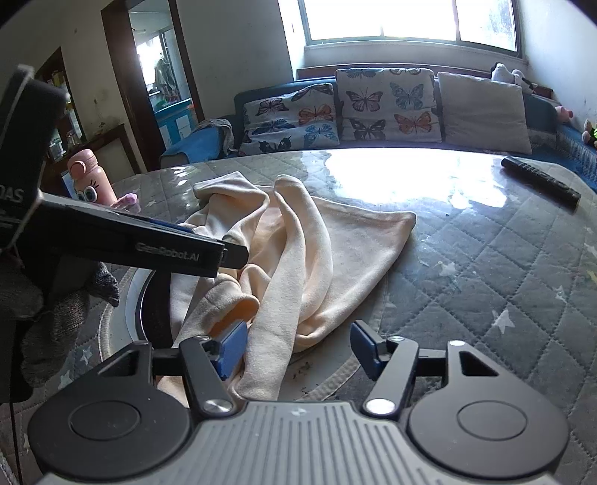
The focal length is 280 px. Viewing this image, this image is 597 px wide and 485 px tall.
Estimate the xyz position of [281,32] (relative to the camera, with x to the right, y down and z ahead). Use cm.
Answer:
(-11.1, -145.0, 134.8)

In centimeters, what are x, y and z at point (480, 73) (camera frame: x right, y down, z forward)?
(124.1, -126.6, 127.5)

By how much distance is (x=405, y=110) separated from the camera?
1308 mm

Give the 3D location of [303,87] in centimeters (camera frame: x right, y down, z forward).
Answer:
(2.5, -103.6, 145.9)

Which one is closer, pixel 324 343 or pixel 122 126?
pixel 324 343

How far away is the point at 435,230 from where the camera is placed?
0.275 meters

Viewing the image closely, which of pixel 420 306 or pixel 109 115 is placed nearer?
pixel 420 306

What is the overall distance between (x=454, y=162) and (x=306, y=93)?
1.291 m

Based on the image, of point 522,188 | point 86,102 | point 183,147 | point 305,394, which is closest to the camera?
point 305,394

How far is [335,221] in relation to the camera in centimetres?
31.3

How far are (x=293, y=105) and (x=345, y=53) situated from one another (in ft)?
2.488

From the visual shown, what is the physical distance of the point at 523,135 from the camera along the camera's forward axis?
117.3 centimetres

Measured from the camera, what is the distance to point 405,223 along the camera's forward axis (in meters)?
0.264

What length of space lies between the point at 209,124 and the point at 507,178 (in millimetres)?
1628

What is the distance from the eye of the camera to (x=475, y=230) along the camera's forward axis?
10.39 inches

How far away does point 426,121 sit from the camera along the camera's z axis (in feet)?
4.269

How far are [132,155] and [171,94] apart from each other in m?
1.501

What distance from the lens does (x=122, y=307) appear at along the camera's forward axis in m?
0.257

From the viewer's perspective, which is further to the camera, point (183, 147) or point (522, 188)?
point (183, 147)

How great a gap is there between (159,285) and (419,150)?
0.470 metres

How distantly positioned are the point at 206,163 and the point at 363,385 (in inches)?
21.71

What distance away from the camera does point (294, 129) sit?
4.679ft

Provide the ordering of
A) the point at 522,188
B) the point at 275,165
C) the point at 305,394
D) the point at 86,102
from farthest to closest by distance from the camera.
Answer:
the point at 86,102 → the point at 275,165 → the point at 522,188 → the point at 305,394
